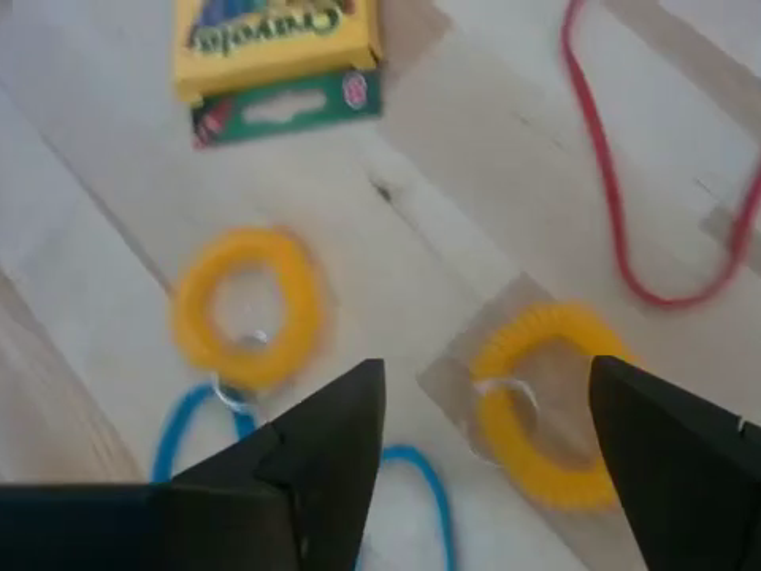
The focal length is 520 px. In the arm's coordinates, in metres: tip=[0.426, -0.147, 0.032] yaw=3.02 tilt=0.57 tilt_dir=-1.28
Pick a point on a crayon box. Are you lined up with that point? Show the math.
Crayon box: pixel (279, 57)
Where the gripper would land: (518, 380)
Error right in the image ≈ -0.072 m
Error up in the image ≈ 0.104 m
Image right, in the arm's axes = (cos(yaw), sin(yaw)) = (cos(3.02), sin(3.02)) = (-0.993, 0.121)
Image up, in the arm's axes = (-sin(yaw), cos(yaw)) = (-0.121, -0.993)
Move = error right × image right + error up × image up = -0.072 × (-0.993, 0.121) + 0.104 × (-0.121, -0.993) = (0.059, -0.112) m
New position = tip + move = (0.426, -0.147) + (0.059, -0.112) = (0.485, -0.259) m
Distance to move = √(0.059² + (-0.112)²) = 0.127 m
Lined up (within 0.02 m)? 0.127 ≥ 0.02, so no
